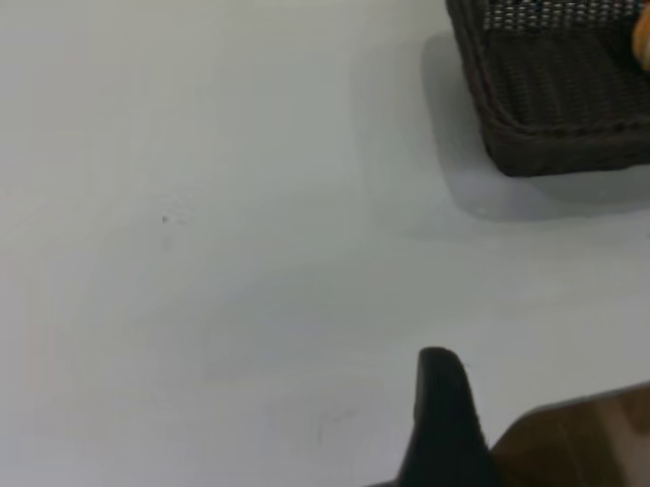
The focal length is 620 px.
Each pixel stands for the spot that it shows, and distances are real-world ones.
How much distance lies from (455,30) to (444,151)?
0.10 m

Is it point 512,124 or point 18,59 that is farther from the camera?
point 18,59

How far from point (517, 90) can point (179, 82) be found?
0.30 metres

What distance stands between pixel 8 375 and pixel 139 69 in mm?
295

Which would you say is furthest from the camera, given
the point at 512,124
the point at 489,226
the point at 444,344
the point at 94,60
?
the point at 94,60

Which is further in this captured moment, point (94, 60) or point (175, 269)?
point (94, 60)

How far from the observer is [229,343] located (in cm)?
45.4

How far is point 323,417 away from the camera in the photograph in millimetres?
425

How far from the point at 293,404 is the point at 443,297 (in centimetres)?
13.4

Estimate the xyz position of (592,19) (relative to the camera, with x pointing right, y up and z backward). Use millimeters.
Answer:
(226, 201, -545)

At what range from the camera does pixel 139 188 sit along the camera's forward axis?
52.2 cm

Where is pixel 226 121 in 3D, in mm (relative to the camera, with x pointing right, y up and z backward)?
(-93, 114, -550)

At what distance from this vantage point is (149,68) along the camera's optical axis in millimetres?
582

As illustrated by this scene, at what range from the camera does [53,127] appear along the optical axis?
55.7 cm

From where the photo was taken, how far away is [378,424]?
421 millimetres

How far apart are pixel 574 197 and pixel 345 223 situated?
18.2 centimetres

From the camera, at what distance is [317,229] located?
0.49 meters

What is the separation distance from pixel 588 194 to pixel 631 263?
2.53 inches

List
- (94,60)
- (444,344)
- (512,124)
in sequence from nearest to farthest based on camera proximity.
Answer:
(512,124)
(444,344)
(94,60)

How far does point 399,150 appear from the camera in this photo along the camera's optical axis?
0.53m

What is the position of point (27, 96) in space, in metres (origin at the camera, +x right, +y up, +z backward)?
(-0.278, 0.141, -0.575)

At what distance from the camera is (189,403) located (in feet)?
1.43

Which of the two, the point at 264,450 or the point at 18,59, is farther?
the point at 18,59
